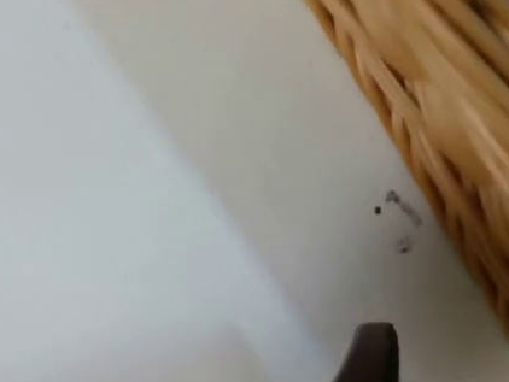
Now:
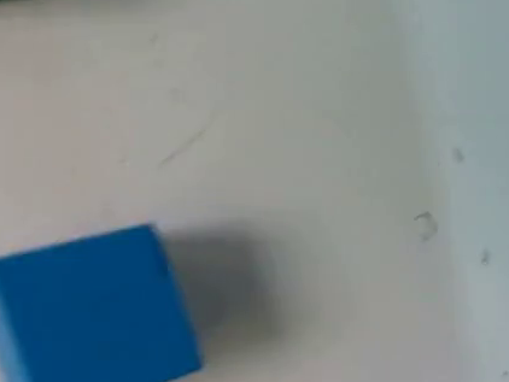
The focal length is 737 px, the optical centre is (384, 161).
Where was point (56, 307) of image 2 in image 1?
out of view
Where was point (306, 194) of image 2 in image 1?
[167, 209]
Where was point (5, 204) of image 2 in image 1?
out of view
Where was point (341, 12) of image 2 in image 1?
out of view
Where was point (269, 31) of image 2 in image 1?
out of view
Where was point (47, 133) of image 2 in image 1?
out of view
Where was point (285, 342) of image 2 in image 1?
out of view
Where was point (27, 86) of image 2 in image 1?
out of view
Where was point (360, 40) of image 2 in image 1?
out of view
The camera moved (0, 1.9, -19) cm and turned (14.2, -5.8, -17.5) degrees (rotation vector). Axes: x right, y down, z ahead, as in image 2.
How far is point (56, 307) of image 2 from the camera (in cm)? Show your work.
Same point in image 1: out of view, so can't triangulate
Depth by eye: about 22.3 cm
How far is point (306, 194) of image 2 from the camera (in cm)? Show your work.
Same point in image 1: (167, 209)
Lens distortion: small
With the camera's turn undone = (167, 209) rotated by (-14.2, 5.8, 17.5) degrees = (206, 334)
Disparity in y = 334 - 194 = 140 px
Pixels from centre = 334 - 161 = 173 px
Depth = (focal length * move down - pixels from centre * move ahead) / disparity = (737 * 1.9 - 173 * (-19)) / 140 = (1400.3 - (-3287)) / 140 = 4687.3 / 140 = 33.5 cm
